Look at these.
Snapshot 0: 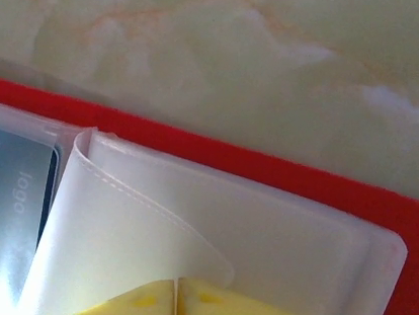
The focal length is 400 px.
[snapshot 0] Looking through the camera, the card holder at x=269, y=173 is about 0.089 metres away.
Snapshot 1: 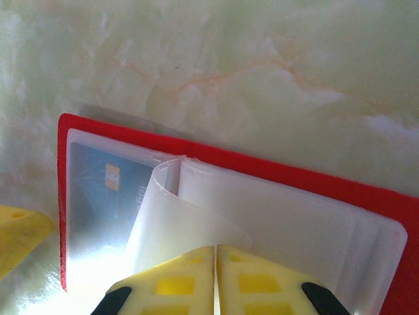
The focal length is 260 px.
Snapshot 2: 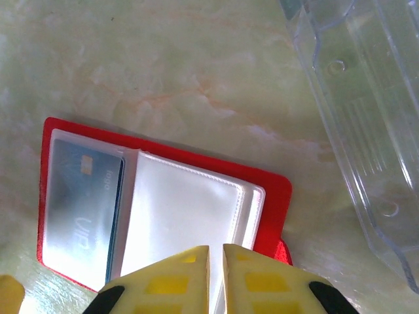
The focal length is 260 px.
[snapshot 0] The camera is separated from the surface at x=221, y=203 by 0.089 metres.
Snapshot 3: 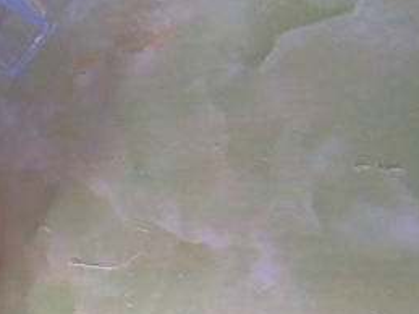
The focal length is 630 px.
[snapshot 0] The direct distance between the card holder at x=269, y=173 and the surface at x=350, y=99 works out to 0.023 metres.
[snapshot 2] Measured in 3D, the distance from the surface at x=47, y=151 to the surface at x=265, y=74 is 0.145 metres.
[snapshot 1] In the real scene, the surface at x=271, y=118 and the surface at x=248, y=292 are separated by 0.053 metres, point to point.
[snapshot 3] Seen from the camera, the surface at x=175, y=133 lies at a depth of 0.175 metres.
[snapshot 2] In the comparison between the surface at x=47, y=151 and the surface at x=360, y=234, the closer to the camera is the surface at x=360, y=234.
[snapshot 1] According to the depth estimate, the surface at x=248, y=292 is 0.062 metres from the camera.
